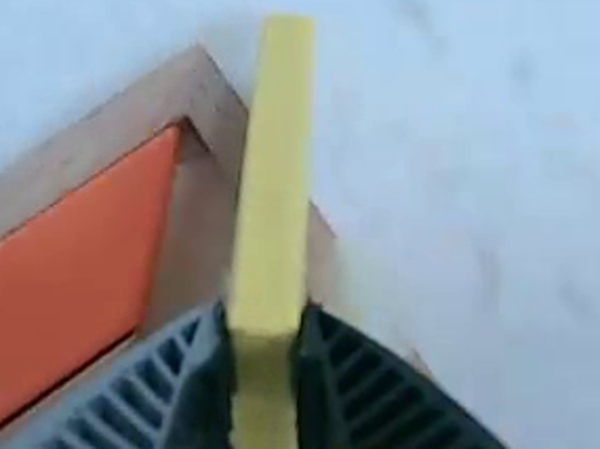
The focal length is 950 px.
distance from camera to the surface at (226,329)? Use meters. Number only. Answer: 0.122
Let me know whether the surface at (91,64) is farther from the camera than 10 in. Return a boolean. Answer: false
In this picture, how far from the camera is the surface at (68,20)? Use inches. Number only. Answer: 6.8
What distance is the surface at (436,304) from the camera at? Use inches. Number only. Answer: 6.6
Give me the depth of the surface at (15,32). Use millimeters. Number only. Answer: 173
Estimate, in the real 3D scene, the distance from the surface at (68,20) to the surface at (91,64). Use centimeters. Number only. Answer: 1.0
